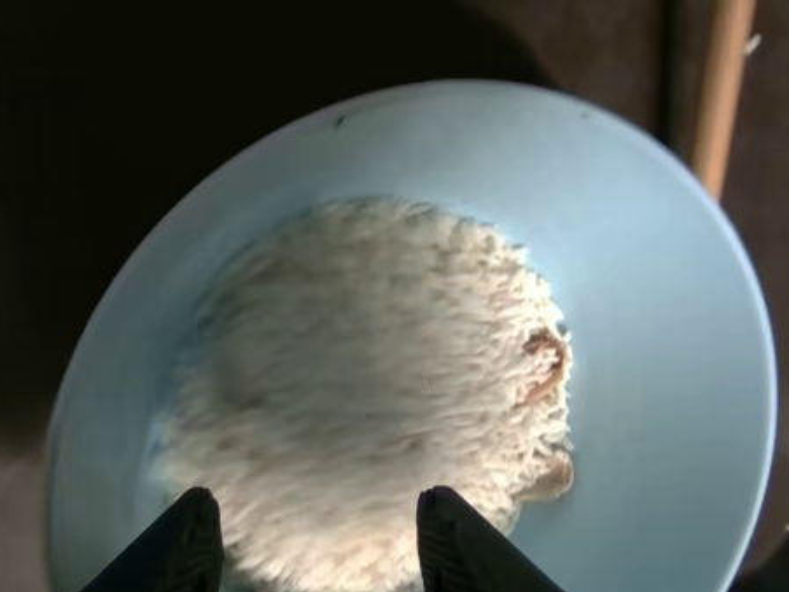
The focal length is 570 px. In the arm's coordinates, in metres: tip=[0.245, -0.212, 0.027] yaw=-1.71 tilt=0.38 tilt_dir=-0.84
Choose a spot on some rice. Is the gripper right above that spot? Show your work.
Rice: at (377, 370)
Spot straight below the gripper: (276, 451)
Offset right in the image: about 0.022 m
Offset up in the image: about 0.017 m
Image right, in the arm's axes = (cos(yaw), sin(yaw)) = (cos(-1.71), sin(-1.71)) = (-0.139, -0.990)
Image up, in the arm's axes = (-sin(yaw), cos(yaw)) = (0.990, -0.139)
Move = offset right * image right + offset up * image up = 0.022 * (-0.139, -0.990) + 0.017 * (0.990, -0.139) = (0.014, -0.024) m
New position = tip + move = (0.245, -0.212) + (0.014, -0.024) = (0.259, -0.236) m
Distance to move = sqrt(0.014^2 + (-0.024)^2) = 0.028 m
Lined up (within 0.02 m)? 0.028 >= 0.02, so no
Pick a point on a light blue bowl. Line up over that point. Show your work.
Light blue bowl: at (669, 447)
Spot straight below the gripper: (276, 451)
Offset right in the image: about 0.085 m
Offset up in the image: about 0.001 m
Image right, in the arm's axes = (cos(yaw), sin(yaw)) = (cos(-1.71), sin(-1.71)) = (-0.139, -0.990)
Image up, in the arm's axes = (-sin(yaw), cos(yaw)) = (0.990, -0.139)
Move = offset right * image right + offset up * image up = 0.085 * (-0.139, -0.990) + 0.001 * (0.990, -0.139) = (-0.011, -0.084) m
New position = tip + move = (0.245, -0.212) + (-0.011, -0.084) = (0.234, -0.296) m
Distance to move = sqrt((-0.011)^2 + (-0.084)^2) = 0.085 m
Lined up before the move (within 0.02 m)? 0.085 >= 0.02, so no
